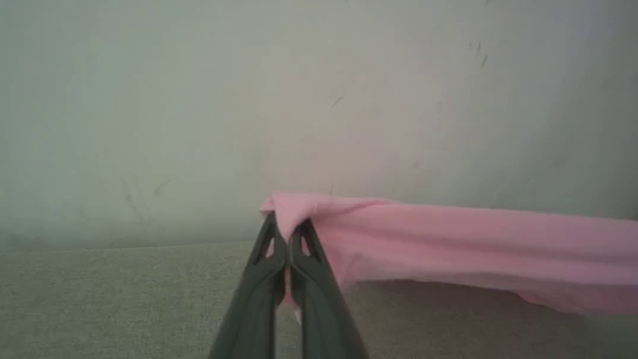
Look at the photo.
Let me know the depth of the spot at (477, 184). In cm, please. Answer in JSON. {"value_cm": 47.2}
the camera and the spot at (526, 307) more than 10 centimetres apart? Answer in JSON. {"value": true}
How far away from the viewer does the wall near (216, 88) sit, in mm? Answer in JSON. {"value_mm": 294}
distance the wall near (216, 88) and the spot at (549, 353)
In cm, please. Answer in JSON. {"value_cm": 39.1}
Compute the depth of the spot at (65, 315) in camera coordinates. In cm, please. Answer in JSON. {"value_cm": 19.7}
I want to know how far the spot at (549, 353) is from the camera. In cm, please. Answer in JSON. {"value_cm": 25.6}
